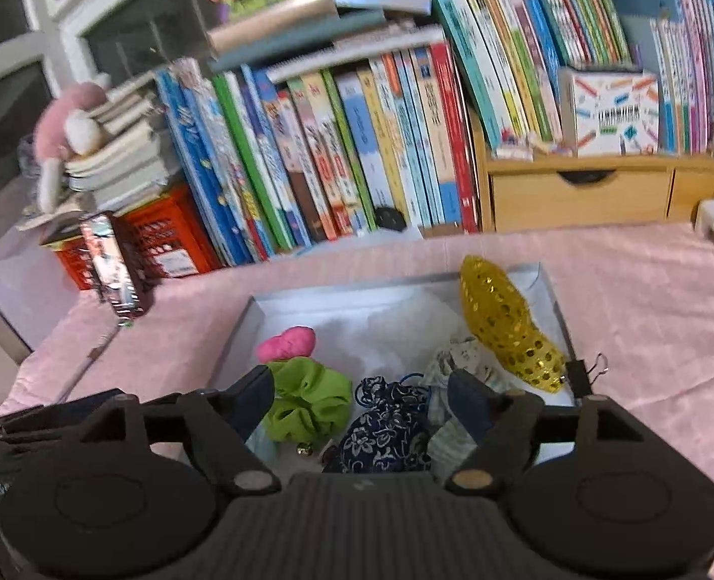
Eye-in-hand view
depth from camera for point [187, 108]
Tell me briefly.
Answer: The depth of point [187, 108] is 37.9 centimetres.
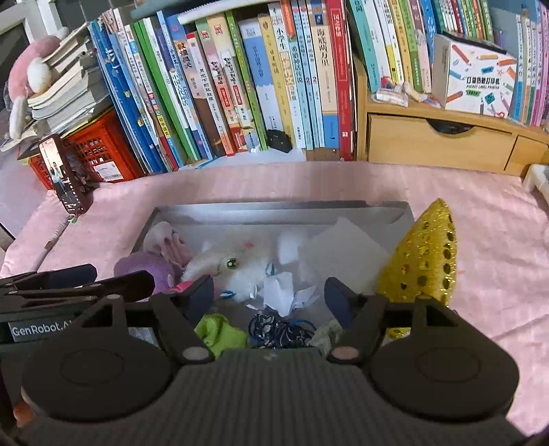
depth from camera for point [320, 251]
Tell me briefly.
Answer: The depth of point [320, 251] is 20.6 centimetres.
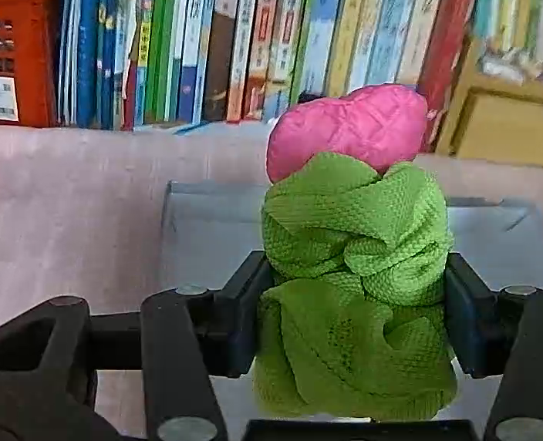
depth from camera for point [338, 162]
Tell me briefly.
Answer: The depth of point [338, 162] is 13.0 centimetres.
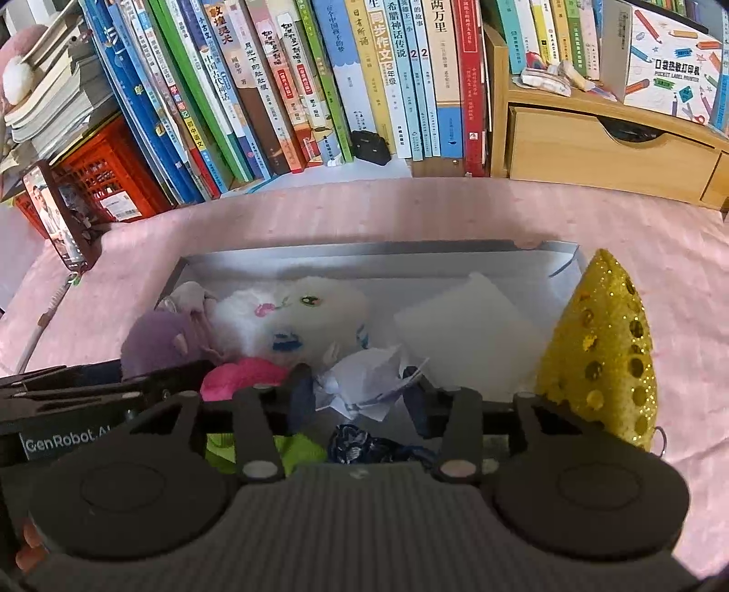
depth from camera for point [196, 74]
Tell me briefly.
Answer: The depth of point [196, 74] is 24.8 centimetres.
